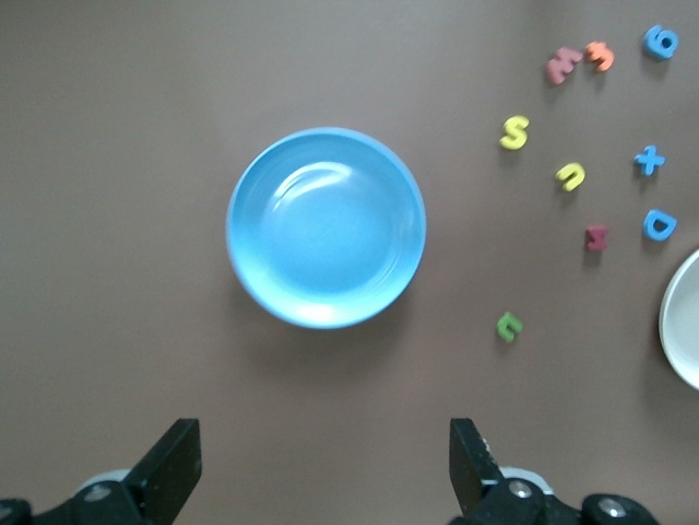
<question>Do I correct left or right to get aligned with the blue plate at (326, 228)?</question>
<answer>I'd say left.</answer>
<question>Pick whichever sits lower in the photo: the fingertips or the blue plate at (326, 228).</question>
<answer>In the photo, the fingertips appear lower than the blue plate at (326, 228).</answer>
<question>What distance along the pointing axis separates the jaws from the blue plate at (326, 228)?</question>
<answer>Around 28.4 centimetres forward.</answer>
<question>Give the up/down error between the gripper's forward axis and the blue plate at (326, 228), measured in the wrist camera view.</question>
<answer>That's 7.8 centimetres up, gripper frame.</answer>
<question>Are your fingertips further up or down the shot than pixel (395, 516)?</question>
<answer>The fingertips are further up in the shot.</answer>
